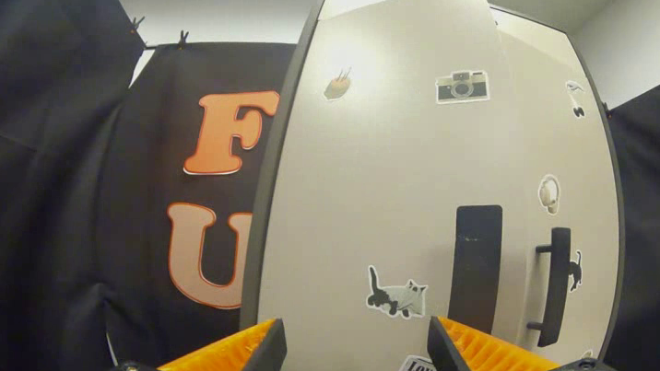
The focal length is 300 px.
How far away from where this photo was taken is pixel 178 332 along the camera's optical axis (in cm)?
73.7

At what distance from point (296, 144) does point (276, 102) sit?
72.8cm

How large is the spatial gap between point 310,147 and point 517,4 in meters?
2.600

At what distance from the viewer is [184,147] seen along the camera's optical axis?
916 millimetres

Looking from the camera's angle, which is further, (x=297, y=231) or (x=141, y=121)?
(x=141, y=121)

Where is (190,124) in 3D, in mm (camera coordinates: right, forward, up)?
(-503, 949, 240)

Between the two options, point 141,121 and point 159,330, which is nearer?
point 159,330

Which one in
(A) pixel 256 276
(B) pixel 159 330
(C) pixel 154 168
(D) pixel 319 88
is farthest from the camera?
(C) pixel 154 168

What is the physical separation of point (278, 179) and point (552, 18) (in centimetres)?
287.7

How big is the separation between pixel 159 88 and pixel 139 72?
0.622 feet

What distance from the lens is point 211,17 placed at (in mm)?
1360

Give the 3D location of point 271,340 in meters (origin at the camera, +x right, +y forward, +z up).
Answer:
(-0.031, 0.128, -0.088)

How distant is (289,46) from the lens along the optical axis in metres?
1.147

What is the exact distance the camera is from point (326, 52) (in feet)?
1.350

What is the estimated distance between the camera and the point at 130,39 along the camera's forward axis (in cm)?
87.0

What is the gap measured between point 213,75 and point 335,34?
0.815 metres

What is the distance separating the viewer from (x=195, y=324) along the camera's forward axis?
0.754 metres

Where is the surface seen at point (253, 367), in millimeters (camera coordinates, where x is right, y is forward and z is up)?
(-34, 96, -84)

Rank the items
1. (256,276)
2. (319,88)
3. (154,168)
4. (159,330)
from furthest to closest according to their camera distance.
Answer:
(154,168) → (159,330) → (319,88) → (256,276)

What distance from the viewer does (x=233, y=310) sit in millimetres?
776

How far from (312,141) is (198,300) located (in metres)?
0.724

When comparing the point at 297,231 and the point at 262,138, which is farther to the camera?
the point at 262,138

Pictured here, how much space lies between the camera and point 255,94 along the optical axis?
1.028m
